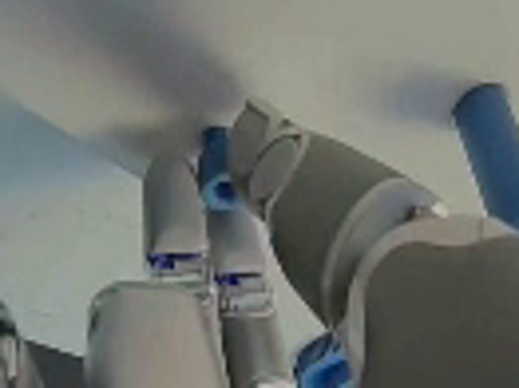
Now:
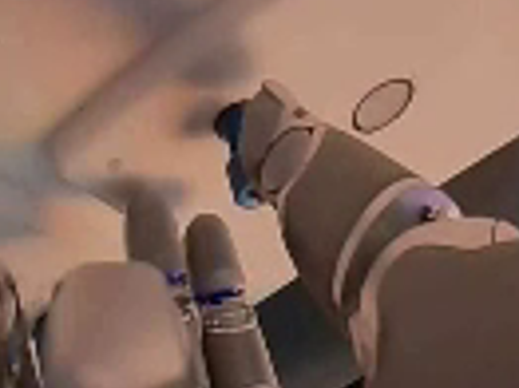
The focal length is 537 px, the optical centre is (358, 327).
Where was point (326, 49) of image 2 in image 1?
out of view
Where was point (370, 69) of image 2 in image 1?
out of view
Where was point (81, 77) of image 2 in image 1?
out of view
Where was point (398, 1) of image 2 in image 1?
out of view
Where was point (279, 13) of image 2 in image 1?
out of view
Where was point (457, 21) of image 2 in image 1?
out of view
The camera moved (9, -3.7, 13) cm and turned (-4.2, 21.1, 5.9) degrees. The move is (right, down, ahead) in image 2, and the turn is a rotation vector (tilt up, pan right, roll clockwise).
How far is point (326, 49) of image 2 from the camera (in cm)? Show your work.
Match in image 1: out of view, so can't triangulate
Estimated depth: about 13.1 cm
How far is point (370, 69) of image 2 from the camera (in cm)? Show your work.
Match in image 1: out of view, so can't triangulate
Estimated depth: about 14.8 cm
